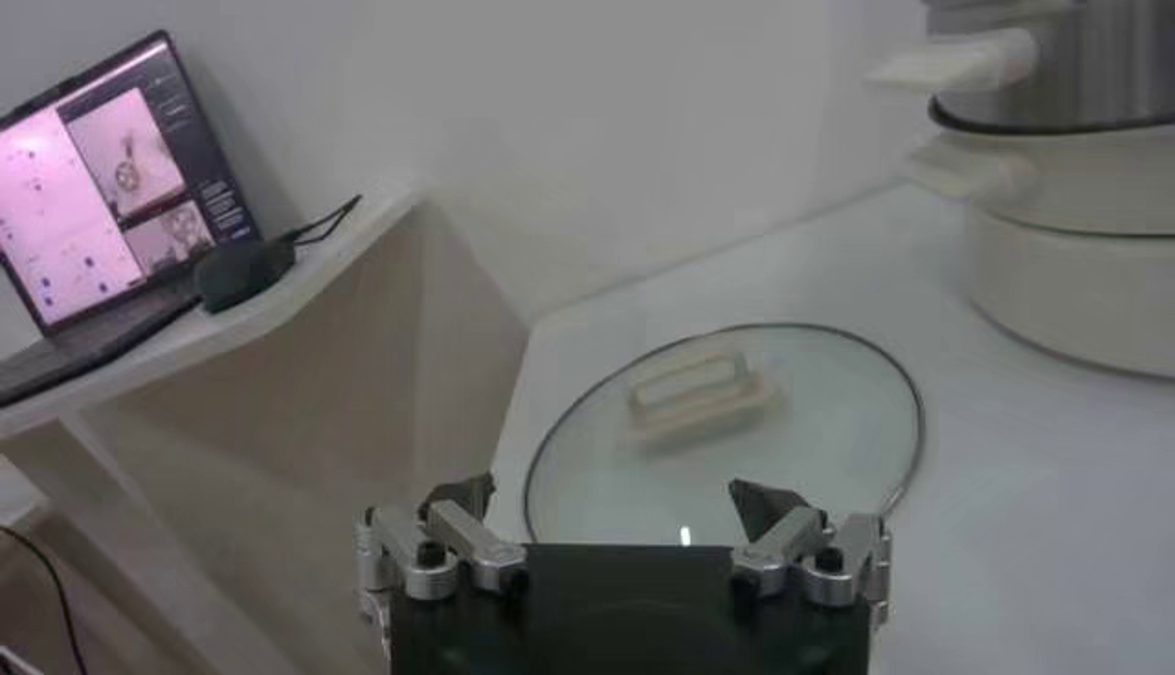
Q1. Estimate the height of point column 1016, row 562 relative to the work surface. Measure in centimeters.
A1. It's 0.0 cm up.

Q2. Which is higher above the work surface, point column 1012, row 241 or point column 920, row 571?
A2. Point column 1012, row 241 is higher.

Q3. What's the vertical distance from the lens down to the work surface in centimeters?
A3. The camera is at 28.4 cm.

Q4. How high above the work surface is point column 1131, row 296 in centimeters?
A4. Its height is 5.9 cm.

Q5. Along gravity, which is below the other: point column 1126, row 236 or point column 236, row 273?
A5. Point column 1126, row 236 is lower.

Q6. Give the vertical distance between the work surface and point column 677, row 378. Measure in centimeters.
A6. It's 6.0 cm up.

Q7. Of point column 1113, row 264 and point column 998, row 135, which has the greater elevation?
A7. Point column 998, row 135 is higher.

